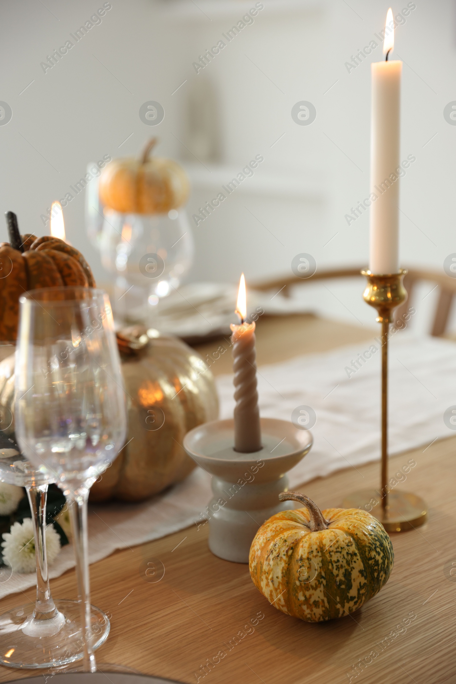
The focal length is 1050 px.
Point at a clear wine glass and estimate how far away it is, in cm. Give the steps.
Location: (69, 405)
Opposite edges: (61, 287), (89, 670)
Apparent span = sqrt((89 - 61)**2 + (670 - 287)**2) = 384 px
True span ~ 20.9 cm
Depth = focal length * true span / apparent span = 1050 * 20.9 / 384 = 57.1 cm
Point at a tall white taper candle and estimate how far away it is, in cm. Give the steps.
Location: (386, 161)
Opposite edges: (383, 272), (390, 9)
Apparent span = sqrt((390 - 383)**2 + (272 - 9)**2) = 263 px
True span ~ 19.5 cm
Depth = focal length * true span / apparent span = 1050 * 19.5 / 263 = 77.9 cm
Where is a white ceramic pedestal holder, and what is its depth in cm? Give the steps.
Location: (245, 479)
Opposite edges: (222, 557), (263, 418)
Apparent span = sqrt((263 - 222)**2 + (557 - 418)**2) = 145 px
True span ~ 10.5 cm
Depth = focal length * true span / apparent span = 1050 * 10.5 / 145 = 76.0 cm
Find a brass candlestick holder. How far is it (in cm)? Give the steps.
Location: (386, 497)
Opposite edges: (382, 275), (390, 530)
Apparent span = sqrt((390 - 382)**2 + (530 - 275)**2) = 255 px
True span ~ 19.6 cm
Depth = focal length * true span / apparent span = 1050 * 19.6 / 255 = 80.7 cm
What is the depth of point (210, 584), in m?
0.73
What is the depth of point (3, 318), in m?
0.68
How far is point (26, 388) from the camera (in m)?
0.56
